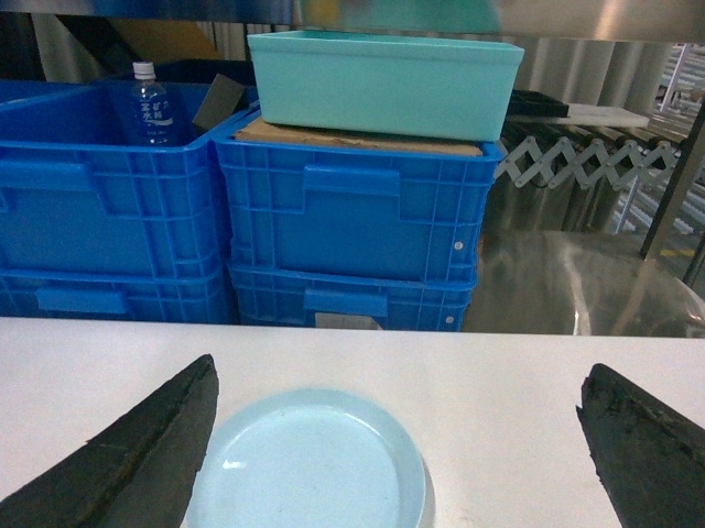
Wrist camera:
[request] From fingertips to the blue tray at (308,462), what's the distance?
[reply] 30.6 centimetres
